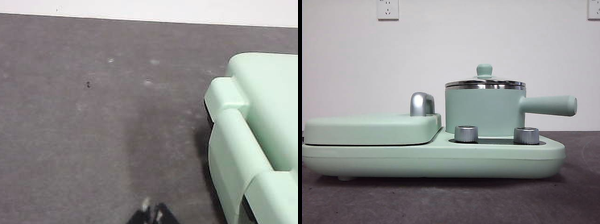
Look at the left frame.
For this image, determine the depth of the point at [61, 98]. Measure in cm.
about 41.9cm
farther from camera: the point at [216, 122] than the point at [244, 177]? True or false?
true
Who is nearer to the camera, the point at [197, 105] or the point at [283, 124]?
the point at [283, 124]
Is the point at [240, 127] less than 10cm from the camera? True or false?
false
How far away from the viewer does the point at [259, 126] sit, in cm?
about 25.6cm
